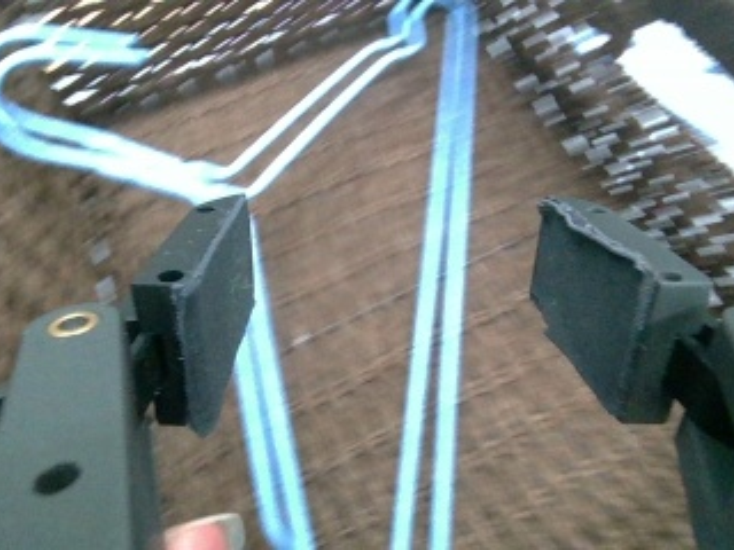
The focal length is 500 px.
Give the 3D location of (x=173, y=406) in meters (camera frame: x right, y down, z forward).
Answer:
(-0.032, 0.022, 0.082)

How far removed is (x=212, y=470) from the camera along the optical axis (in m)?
0.198

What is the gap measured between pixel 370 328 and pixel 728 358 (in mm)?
166

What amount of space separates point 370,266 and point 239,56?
0.162 metres

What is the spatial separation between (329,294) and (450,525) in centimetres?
11.0

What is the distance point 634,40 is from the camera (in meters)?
0.215

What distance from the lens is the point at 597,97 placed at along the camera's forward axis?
24.1 cm

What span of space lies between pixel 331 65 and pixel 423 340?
0.596 ft

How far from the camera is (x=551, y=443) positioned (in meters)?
0.205

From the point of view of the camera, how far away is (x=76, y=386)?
0.062 metres

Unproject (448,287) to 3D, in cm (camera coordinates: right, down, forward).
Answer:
(3.8, 0.6, 23.7)

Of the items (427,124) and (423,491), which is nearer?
(423,491)

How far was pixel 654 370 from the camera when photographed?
0.083 metres

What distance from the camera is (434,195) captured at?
0.853ft

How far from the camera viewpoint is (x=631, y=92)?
0.224 m

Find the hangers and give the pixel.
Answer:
(443, 230)

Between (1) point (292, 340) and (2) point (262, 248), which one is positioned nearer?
(1) point (292, 340)

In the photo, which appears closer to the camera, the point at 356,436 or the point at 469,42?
the point at 356,436
